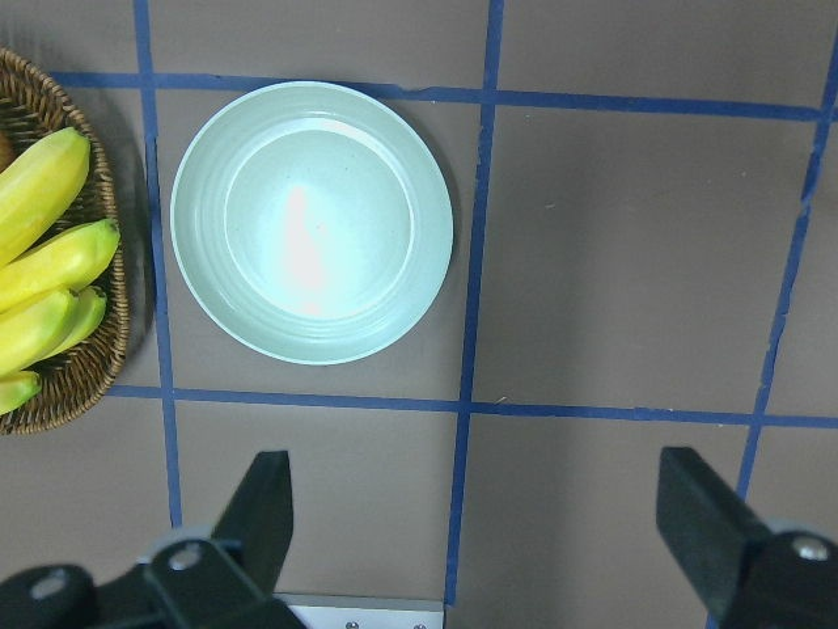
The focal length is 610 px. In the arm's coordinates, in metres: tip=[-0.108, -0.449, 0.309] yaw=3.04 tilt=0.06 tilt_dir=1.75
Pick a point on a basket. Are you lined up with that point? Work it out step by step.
Basket: at (36, 108)
Where the gripper would land: (447, 261)
Gap right in the image ≈ -0.279 m
Gap up in the image ≈ 0.112 m
Image right, in the arm's axes = (cos(yaw), sin(yaw)) = (cos(3.04), sin(3.04)) = (-0.995, 0.101)
Image up, in the arm's axes = (-sin(yaw), cos(yaw)) = (-0.101, -0.995)
Move = gap right · image right + gap up · image up = -0.279 · (-0.995, 0.101) + 0.112 · (-0.101, -0.995) = (0.266, -0.140) m
Target = tip + move = (-0.108, -0.449) + (0.266, -0.140) = (0.158, -0.589) m
Length of the move = √(0.266² + (-0.140)²) = 0.301 m
Lined up (within 0.02 m)? 0.301 ≥ 0.02, so no
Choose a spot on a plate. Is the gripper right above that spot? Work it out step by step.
Plate: at (312, 229)
Where the gripper would land: (447, 261)
Gap right in the image ≈ -0.098 m
Gap up in the image ≈ 0.023 m
Image right, in the arm's axes = (cos(yaw), sin(yaw)) = (cos(3.04), sin(3.04)) = (-0.995, 0.101)
Image up, in the arm's axes = (-sin(yaw), cos(yaw)) = (-0.101, -0.995)
Move = gap right · image right + gap up · image up = -0.098 · (-0.995, 0.101) + 0.023 · (-0.101, -0.995) = (0.095, -0.033) m
Target = tip + move = (-0.108, -0.449) + (0.095, -0.033) = (-0.013, -0.482) m
Length of the move = √(0.095² + (-0.033)²) = 0.101 m
Lined up (within 0.02 m)? 0.101 ≥ 0.02, so no
